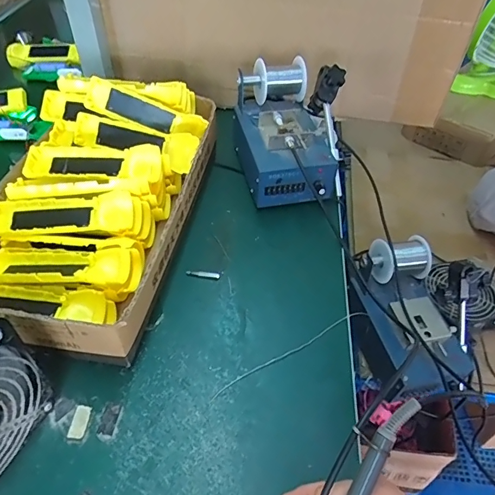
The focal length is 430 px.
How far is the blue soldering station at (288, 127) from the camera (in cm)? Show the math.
Edges: (296, 56), (295, 204)
Physical size ≈ 21.5 cm
Size in the image = sqrt((296 - 295)^2 + (204 - 56)^2) = 148 px
Distance from the camera = focal length * physical size / size in the image = 430 * 21.5 / 148 = 62.5 cm
